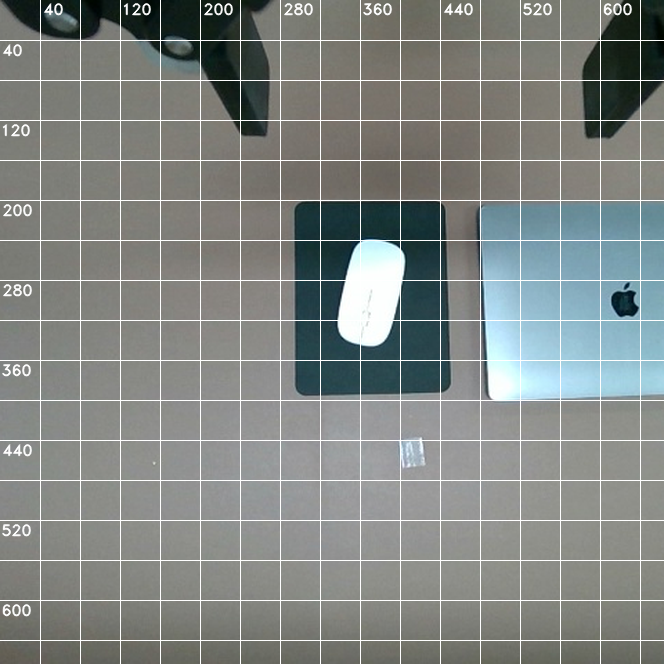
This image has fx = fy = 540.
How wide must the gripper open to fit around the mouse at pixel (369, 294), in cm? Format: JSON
{"value_cm": 5.9}
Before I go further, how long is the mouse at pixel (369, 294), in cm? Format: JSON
{"value_cm": 11.2}
